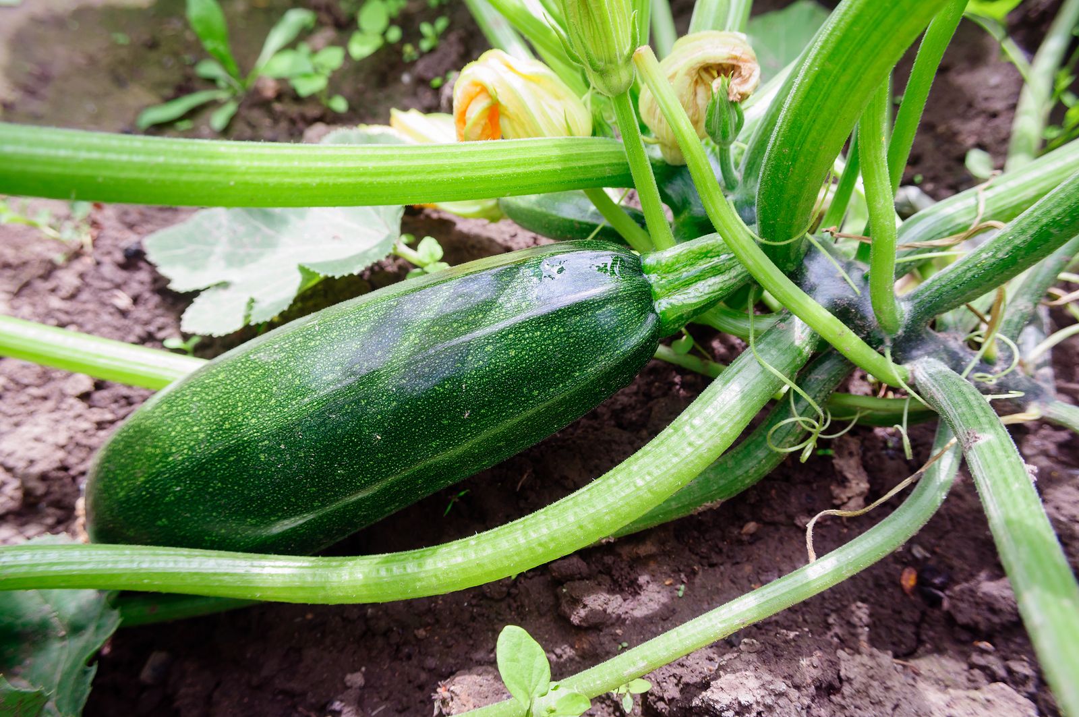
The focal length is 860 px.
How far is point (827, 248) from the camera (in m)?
0.353
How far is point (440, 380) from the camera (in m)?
0.327
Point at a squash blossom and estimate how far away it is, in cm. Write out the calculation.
Location: (516, 100)
Edge pixels: (453, 90), (591, 116)
Size in the image = sqrt((591 - 453)**2 + (116 - 90)**2) = 140 px
True size ~ 6.0 cm
Depth = focal length * true size / size in the image = 860 * 6.0 / 140 = 36.9 cm
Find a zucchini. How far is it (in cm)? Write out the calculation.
Location: (394, 397)
Edge pixels: (92, 517), (734, 262)
Size in the image = sqrt((734 - 92)**2 + (517 - 262)**2) = 691 px
True size ~ 27.1 cm
Depth = focal length * true size / size in the image = 860 * 27.1 / 691 = 33.7 cm
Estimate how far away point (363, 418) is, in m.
0.327
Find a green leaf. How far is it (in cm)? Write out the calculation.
Location: (266, 258)
Edge pixels: (168, 278), (399, 226)
Size in the image = sqrt((399 - 168)**2 + (278 - 226)**2) = 237 px
True size ~ 11.7 cm
Depth = focal length * true size / size in the image = 860 * 11.7 / 237 = 42.5 cm
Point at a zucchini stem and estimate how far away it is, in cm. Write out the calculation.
Location: (747, 237)
Edge pixels: (634, 56), (893, 384)
Size in the image = sqrt((893 - 634)**2 + (384 - 56)**2) = 418 px
True size ~ 15.0 cm
Depth = focal length * true size / size in the image = 860 * 15.0 / 418 = 30.9 cm
